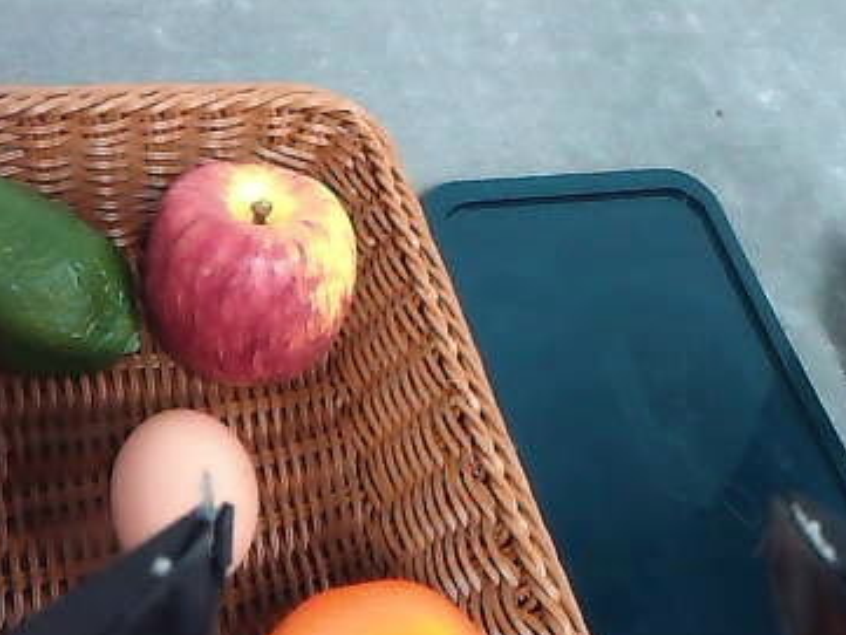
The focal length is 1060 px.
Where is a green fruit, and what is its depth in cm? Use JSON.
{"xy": [8, 275], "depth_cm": 32.7}
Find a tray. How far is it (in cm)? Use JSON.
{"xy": [659, 406], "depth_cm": 46.1}
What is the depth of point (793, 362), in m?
0.500
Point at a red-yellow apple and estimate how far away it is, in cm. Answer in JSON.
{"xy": [254, 240], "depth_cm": 34.0}
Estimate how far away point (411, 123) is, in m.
0.508
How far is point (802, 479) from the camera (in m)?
0.466
